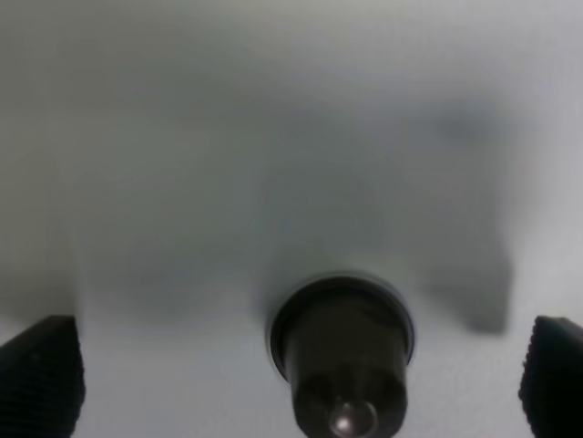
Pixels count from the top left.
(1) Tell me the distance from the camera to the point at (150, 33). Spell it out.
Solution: eleven centimetres
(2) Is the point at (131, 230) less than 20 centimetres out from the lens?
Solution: yes
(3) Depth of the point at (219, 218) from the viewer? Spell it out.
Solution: thirteen centimetres
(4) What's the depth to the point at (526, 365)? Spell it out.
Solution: twelve centimetres
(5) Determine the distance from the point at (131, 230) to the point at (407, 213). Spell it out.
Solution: six centimetres
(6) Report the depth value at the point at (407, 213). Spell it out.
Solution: thirteen centimetres
